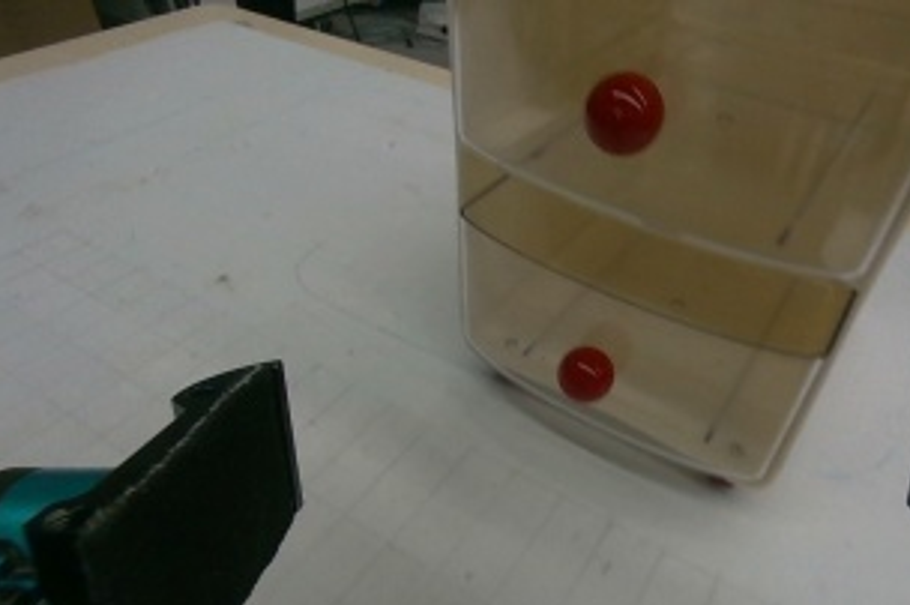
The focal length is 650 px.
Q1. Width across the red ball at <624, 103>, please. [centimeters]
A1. Around 1.7 cm, I'd say.

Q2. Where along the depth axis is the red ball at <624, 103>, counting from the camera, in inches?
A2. Roughly 5.8 in from the viewpoint.

